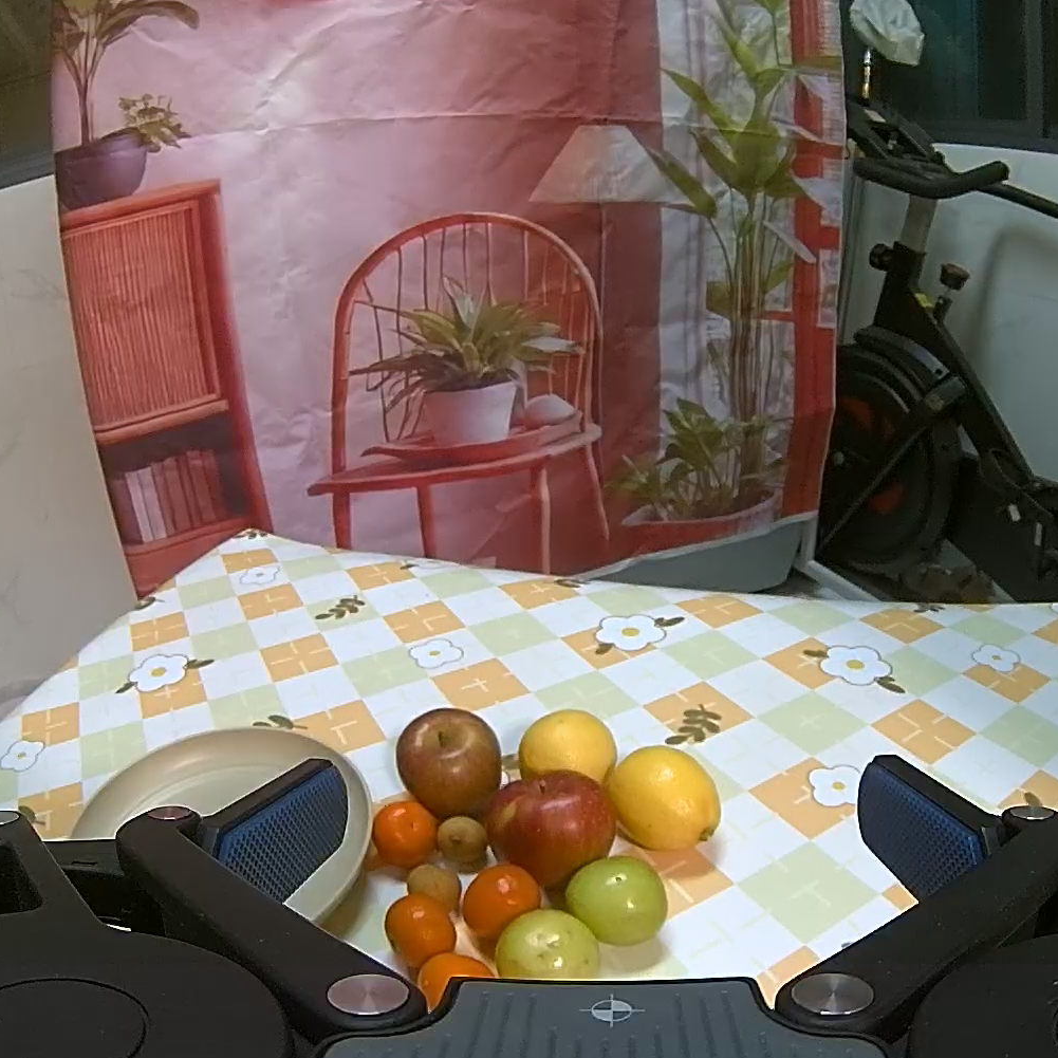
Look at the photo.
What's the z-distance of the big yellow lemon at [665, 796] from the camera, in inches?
About 15.9 in from the camera.

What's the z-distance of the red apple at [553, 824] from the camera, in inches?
About 14.7 in from the camera.

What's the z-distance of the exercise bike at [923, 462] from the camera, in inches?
About 54.9 in from the camera.

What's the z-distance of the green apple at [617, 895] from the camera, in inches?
About 13.7 in from the camera.

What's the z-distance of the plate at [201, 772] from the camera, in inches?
About 18.0 in from the camera.

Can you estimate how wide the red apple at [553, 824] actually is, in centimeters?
Roughly 6.2 cm.

